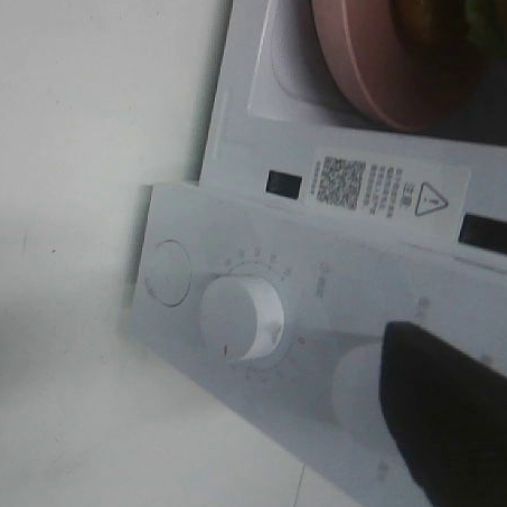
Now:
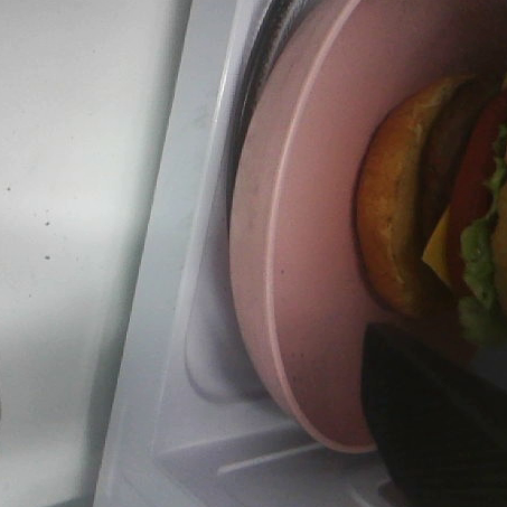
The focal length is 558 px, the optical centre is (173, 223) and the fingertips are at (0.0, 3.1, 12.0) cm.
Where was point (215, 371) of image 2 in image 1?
[295, 83]
